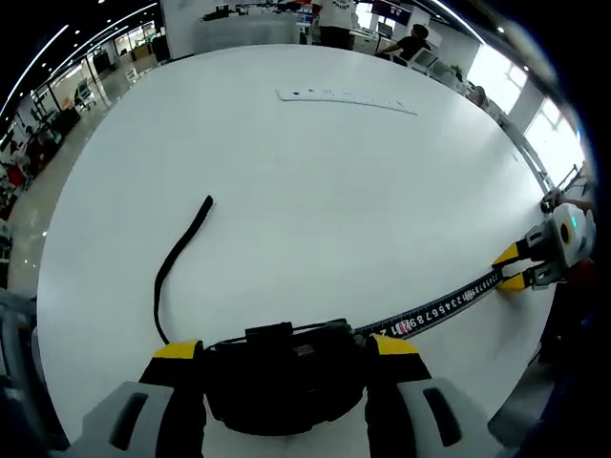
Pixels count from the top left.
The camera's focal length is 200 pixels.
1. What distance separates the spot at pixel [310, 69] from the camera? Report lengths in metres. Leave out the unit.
0.358
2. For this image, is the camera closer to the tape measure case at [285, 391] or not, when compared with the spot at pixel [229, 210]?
Yes
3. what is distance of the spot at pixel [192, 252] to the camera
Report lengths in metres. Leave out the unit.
0.161
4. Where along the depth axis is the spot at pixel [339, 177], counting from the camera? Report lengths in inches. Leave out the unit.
8.1
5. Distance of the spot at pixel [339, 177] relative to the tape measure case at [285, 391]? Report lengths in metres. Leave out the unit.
0.198
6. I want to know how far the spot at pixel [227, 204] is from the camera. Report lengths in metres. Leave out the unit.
0.182
